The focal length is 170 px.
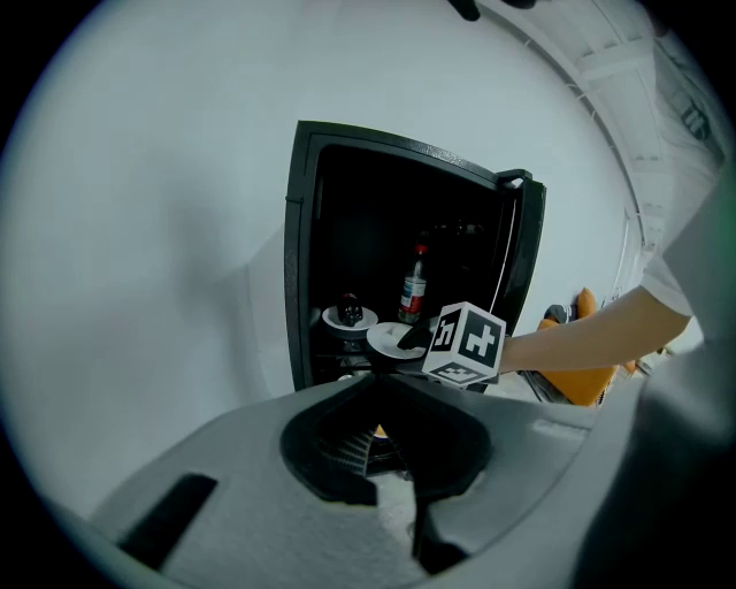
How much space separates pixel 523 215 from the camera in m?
0.225

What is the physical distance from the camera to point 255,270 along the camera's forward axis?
0.553 meters

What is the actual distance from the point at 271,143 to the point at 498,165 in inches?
37.51

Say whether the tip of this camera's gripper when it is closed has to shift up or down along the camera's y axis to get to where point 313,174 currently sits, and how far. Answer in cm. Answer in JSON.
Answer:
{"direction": "up", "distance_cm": 20.2}

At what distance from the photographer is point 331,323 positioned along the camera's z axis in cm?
42.6

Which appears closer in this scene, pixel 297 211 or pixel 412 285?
pixel 297 211

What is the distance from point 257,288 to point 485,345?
0.681 m

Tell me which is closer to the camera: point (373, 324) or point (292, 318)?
point (292, 318)

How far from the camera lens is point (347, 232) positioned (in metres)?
0.528

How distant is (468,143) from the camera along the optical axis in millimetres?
546

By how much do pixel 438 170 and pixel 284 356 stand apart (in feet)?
2.636

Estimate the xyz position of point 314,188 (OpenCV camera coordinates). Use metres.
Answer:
(-0.071, -0.133, 0.193)

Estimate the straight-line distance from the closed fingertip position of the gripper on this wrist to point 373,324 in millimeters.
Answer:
332

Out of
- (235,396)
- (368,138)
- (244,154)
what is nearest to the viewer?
(368,138)

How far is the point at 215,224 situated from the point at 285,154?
0.338 metres

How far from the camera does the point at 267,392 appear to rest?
707 mm

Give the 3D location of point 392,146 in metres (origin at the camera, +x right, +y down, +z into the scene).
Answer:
(0.030, -0.199, 0.193)

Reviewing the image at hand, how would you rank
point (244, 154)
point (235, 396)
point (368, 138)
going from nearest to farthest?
point (368, 138)
point (244, 154)
point (235, 396)

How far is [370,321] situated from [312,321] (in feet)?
0.692

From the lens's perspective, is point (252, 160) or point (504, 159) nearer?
point (252, 160)

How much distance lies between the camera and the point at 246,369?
53.9cm

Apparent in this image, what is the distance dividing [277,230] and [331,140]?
44.6 cm

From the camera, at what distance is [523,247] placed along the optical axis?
0.786 feet

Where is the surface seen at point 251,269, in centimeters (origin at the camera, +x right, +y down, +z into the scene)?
(-42.6, -8.5, 54.7)

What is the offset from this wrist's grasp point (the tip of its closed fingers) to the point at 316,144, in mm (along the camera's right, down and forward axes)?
(-76, -241, 64)

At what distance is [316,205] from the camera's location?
0.717ft

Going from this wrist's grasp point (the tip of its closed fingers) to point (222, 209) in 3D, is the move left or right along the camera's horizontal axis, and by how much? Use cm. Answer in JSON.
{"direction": "left", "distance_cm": 40.4}
